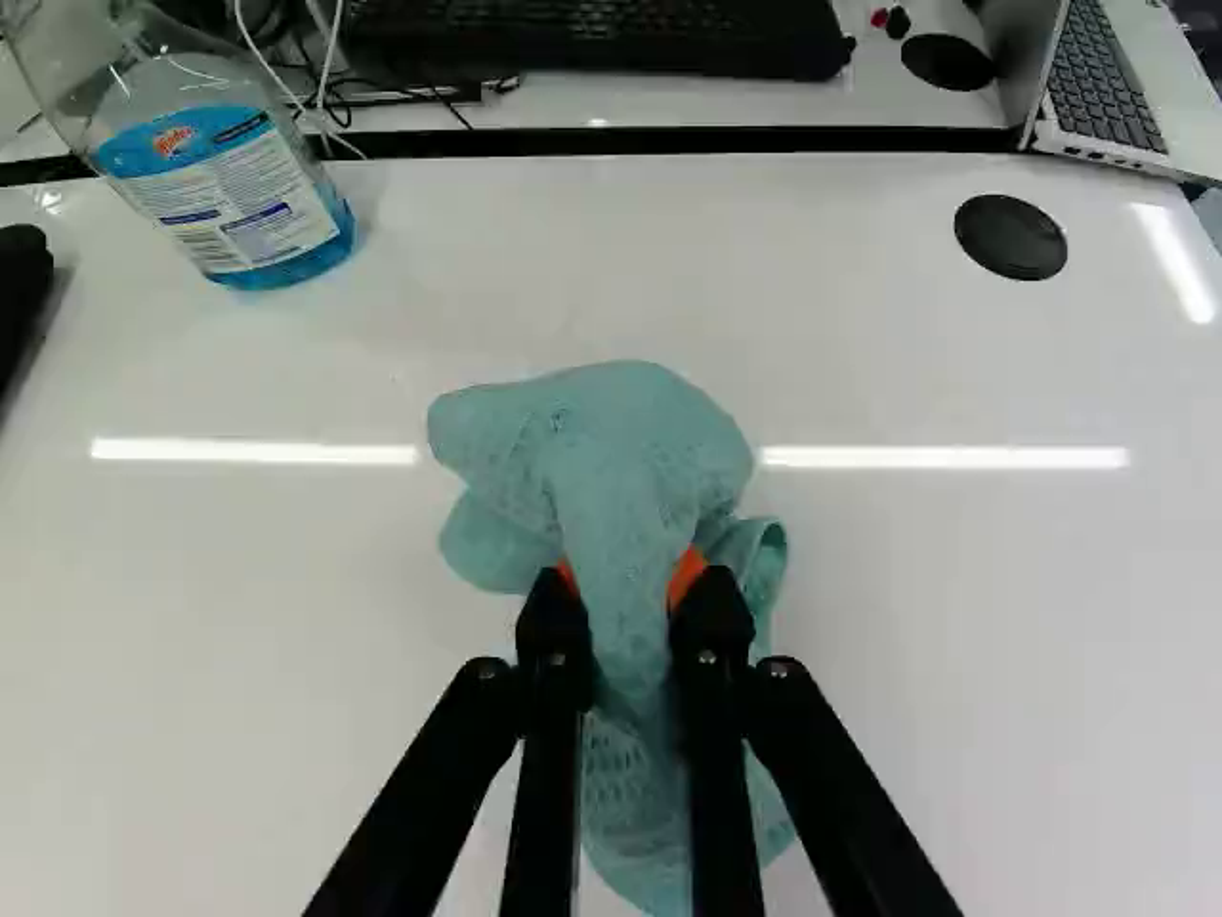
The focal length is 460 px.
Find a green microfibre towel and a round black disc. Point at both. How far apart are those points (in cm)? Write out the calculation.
Green microfibre towel: pixel (608, 467), depth ≈ 12.1 cm
Round black disc: pixel (1003, 234), depth ≈ 35.6 cm
Offset in the image plane ≈ 35.8 cm
Depth offset = 35.6 - 12.1 = 23.5 cm
Total distance = √(offset in the image plane² + depth offset²) = √(35.8² + 23.5²) = 42.8 cm
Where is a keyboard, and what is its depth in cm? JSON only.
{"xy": [1093, 85], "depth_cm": 39.0}
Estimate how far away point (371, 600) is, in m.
0.26
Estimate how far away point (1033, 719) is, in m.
0.24
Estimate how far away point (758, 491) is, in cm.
28.4
